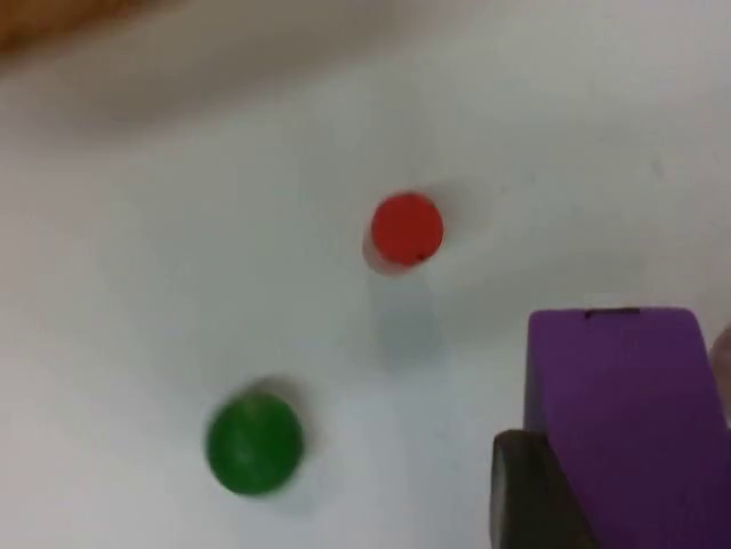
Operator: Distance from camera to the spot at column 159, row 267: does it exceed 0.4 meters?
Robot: Nope
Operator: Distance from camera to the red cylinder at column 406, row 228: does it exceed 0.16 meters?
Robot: Yep
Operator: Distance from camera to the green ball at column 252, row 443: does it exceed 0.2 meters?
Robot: Yep
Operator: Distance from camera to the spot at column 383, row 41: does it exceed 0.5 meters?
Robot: Nope
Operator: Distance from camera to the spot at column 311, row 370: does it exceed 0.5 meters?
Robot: Nope
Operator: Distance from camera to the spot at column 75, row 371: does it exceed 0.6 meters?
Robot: Nope
